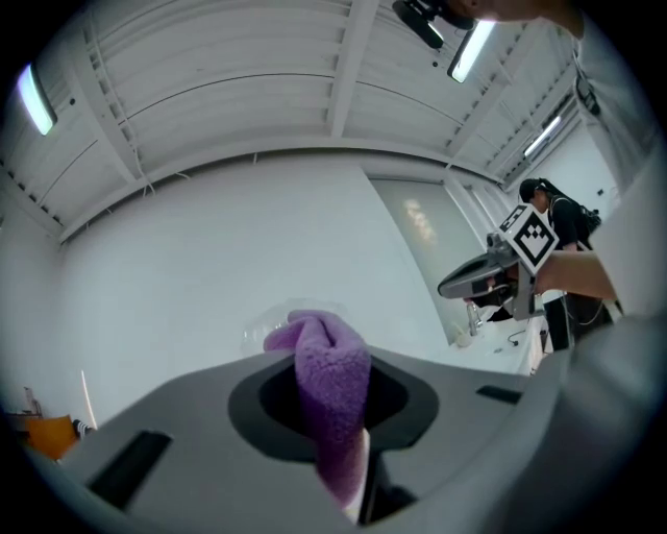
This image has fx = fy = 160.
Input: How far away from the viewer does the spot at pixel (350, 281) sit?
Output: 87.3 centimetres
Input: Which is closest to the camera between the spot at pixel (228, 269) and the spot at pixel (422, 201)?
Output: the spot at pixel (228, 269)
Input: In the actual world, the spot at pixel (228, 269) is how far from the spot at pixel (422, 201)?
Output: 180.8 centimetres
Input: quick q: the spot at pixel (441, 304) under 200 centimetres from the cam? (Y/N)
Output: Y
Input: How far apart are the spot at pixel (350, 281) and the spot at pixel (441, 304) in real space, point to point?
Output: 74.2 centimetres
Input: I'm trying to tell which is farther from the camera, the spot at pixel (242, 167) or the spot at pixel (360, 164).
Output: the spot at pixel (360, 164)
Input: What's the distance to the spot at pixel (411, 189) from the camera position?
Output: 149.7 centimetres
